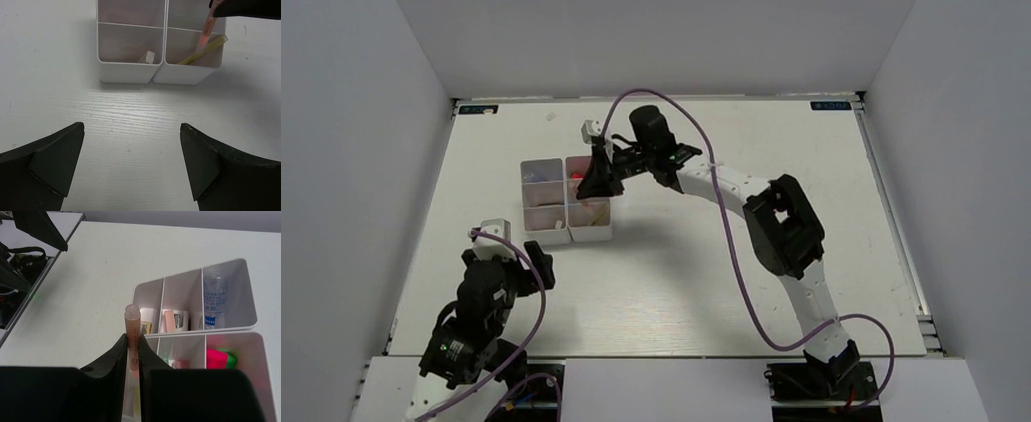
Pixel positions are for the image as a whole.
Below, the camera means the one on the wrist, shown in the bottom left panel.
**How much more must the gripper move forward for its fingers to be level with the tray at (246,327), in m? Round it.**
0.02 m

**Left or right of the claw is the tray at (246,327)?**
right

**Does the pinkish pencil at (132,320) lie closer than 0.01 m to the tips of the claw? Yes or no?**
no

